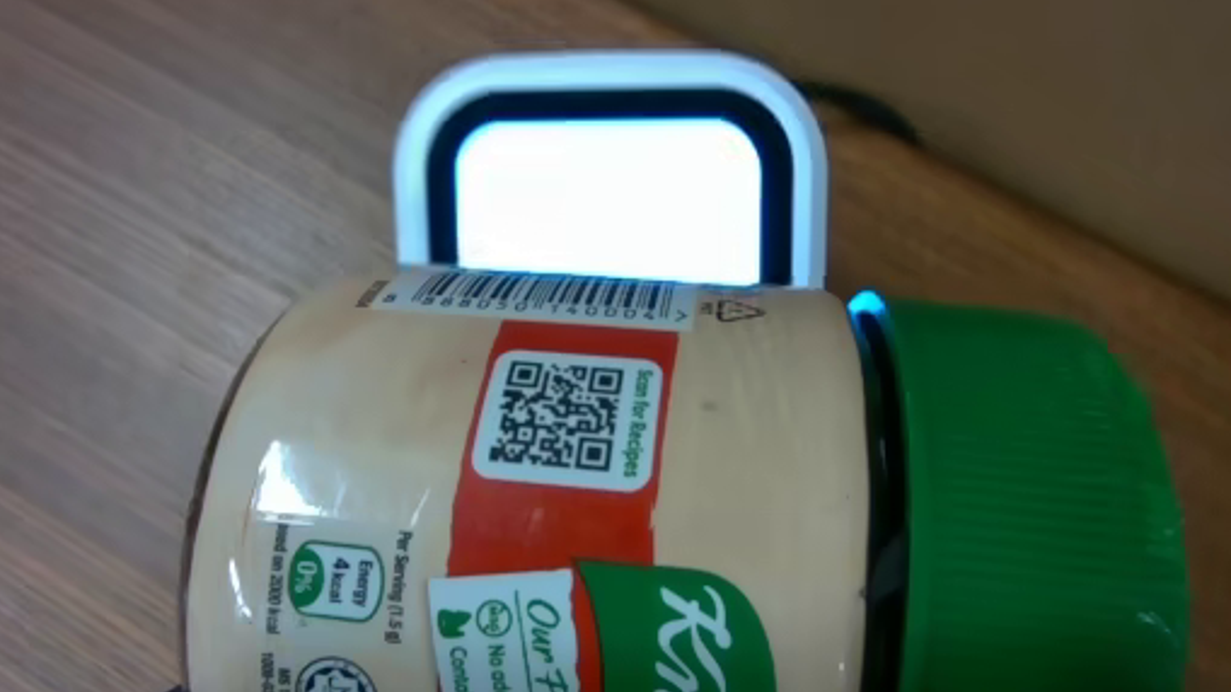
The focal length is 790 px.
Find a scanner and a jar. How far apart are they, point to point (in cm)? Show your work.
Scanner: at (605, 185), depth ≈ 15.8 cm
Jar: at (593, 569), depth ≈ 6.2 cm
Gap across the image ≈ 5.7 cm
Depth gap = 15.8 − 6.2 = 9.6 cm
Straight-line distance = √(gap across the image² + depth gap²) = √(5.7² + 9.6²) = 11.2 cm
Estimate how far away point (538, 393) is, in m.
0.070
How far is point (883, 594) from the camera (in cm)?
6.3
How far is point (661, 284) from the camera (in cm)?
8.4
